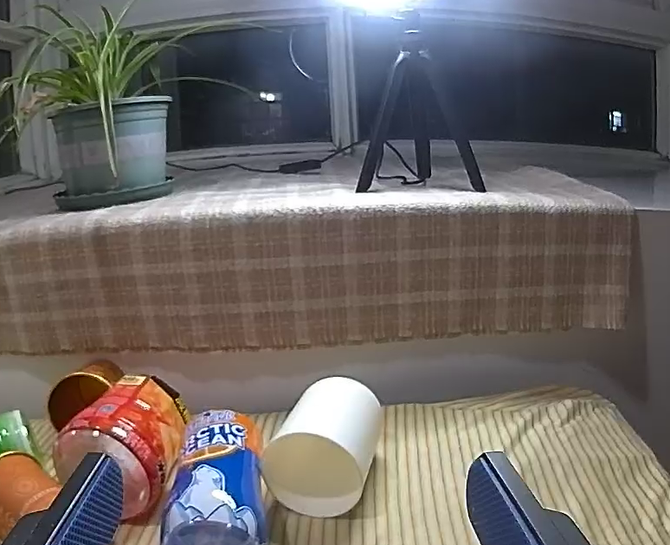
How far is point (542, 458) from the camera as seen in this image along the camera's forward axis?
38.5 cm

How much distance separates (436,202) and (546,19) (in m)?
0.97

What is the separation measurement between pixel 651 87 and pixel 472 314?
116.4 centimetres

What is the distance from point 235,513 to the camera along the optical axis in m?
0.28

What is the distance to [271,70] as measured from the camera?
116.3 centimetres

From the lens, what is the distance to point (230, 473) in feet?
1.01

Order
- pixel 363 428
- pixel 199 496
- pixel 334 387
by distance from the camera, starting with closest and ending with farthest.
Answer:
pixel 199 496, pixel 363 428, pixel 334 387

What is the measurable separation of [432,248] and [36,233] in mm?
371

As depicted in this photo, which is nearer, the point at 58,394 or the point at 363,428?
the point at 363,428

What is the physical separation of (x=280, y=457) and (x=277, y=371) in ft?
0.54

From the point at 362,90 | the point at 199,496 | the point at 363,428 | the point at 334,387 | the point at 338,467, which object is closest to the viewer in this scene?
the point at 199,496

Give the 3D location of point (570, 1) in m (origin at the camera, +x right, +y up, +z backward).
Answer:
(0.595, 0.683, -1.116)

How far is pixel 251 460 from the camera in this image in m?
0.34

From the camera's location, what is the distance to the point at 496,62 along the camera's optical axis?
3.866ft

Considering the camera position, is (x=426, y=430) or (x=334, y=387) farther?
(x=426, y=430)

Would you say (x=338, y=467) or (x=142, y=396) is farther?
(x=142, y=396)

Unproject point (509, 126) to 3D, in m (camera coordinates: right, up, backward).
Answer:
(0.429, 0.361, -1.226)

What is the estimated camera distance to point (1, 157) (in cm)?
103.0

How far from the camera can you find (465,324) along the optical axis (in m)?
0.49

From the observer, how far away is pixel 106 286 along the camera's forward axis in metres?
0.47

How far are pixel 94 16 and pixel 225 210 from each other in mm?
919

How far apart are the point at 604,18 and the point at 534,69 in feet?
0.84

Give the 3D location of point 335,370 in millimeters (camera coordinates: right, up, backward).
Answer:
(1, -93, -503)
